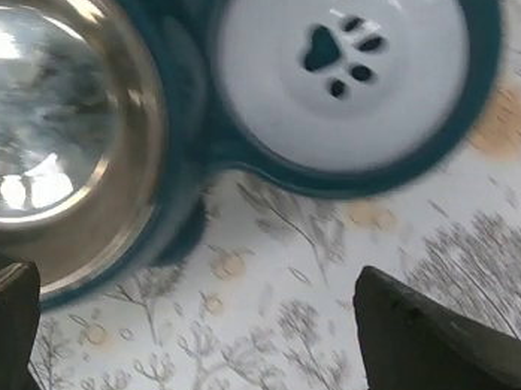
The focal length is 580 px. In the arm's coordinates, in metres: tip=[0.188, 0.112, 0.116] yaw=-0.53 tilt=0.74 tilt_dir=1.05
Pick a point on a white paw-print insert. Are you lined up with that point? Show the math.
White paw-print insert: pixel (342, 33)
Where the gripper would land if lowered vertically: (197, 217)
Error right in the picture ≈ 0.055 m
Error up in the picture ≈ 0.075 m
Picture right, in the arm's axes = (cos(yaw), sin(yaw)) = (cos(-0.53), sin(-0.53)) = (0.863, -0.506)
Picture up, in the arm's axes = (-sin(yaw), cos(yaw)) = (0.506, 0.863)
Move = error right · picture right + error up · picture up = 0.055 · (0.863, -0.506) + 0.075 · (0.506, 0.863) = (0.085, 0.037) m
Goal = tip + move = (0.188, 0.112) + (0.085, 0.037) = (0.273, 0.149) m
Distance to move = √(0.085² + 0.037²) = 0.093 m
Lined up (within 0.02 m)? 0.093 ≥ 0.02, so no
